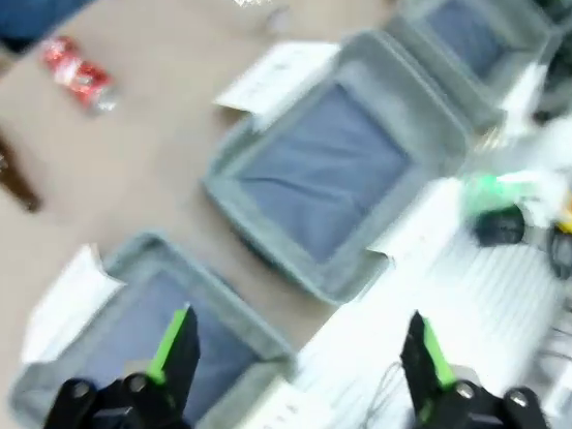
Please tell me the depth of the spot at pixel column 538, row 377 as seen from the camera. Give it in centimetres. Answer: 68.3
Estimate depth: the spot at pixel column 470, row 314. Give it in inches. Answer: 26.6
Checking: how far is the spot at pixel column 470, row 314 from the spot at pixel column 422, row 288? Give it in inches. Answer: 5.3
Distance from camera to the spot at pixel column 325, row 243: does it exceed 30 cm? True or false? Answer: true
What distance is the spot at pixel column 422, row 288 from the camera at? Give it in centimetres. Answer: 65.6
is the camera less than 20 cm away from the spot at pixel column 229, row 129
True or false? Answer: false
